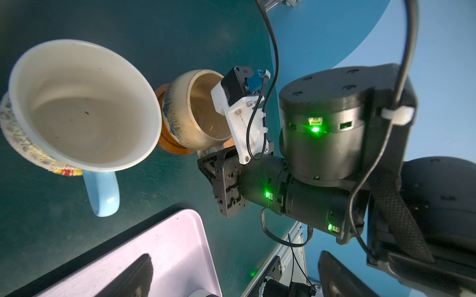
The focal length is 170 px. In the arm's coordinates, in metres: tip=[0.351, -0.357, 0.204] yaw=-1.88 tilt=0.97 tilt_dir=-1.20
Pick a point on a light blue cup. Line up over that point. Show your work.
Light blue cup: pixel (85, 104)
Spot straight below the gripper: (124, 215)
Error right in the image ≈ -0.046 m
Error up in the image ≈ 0.119 m
Image right, in the arm's axes = (cos(yaw), sin(yaw)) = (cos(-1.88), sin(-1.88)) = (-0.304, -0.953)
Image up, in the arm's axes = (-sin(yaw), cos(yaw)) = (0.953, -0.304)
Move = error right × image right + error up × image up = -0.046 × (-0.304, -0.953) + 0.119 × (0.953, -0.304) = (0.127, 0.008) m
Target = tip + move = (0.351, -0.357) + (0.127, 0.008) = (0.478, -0.349) m
Length of the move = √(0.127² + 0.008²) = 0.127 m
Lined up before the move (within 0.02 m)? 0.127 ≥ 0.02, so no
